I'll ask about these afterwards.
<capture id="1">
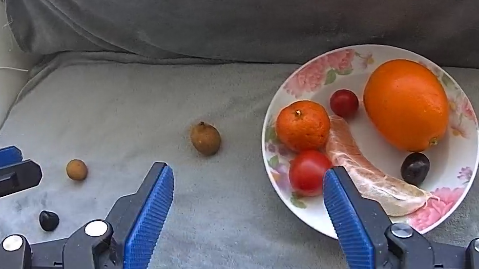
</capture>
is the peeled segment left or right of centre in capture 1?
Right.
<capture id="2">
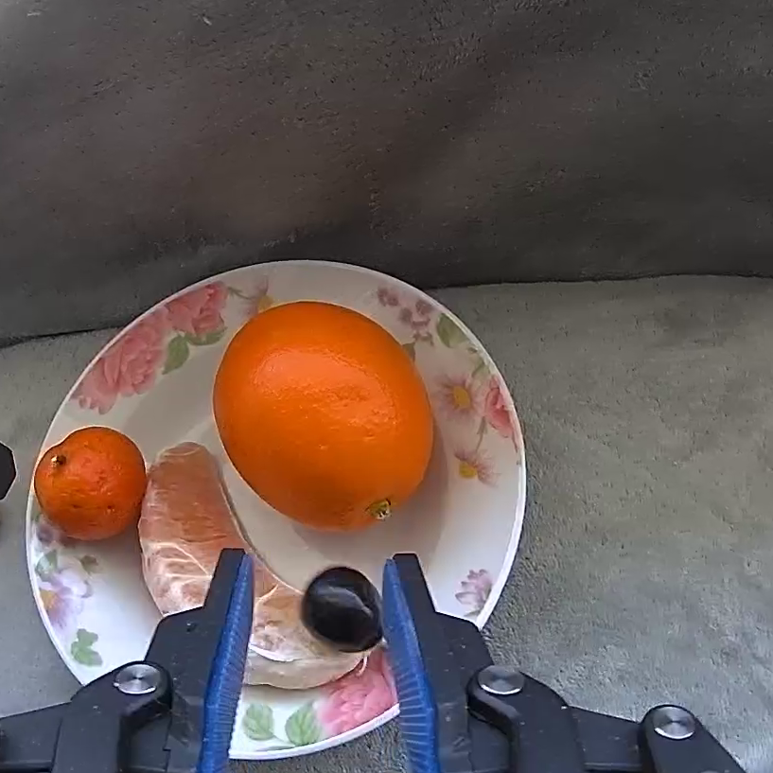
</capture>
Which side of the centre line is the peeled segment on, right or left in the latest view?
Left.
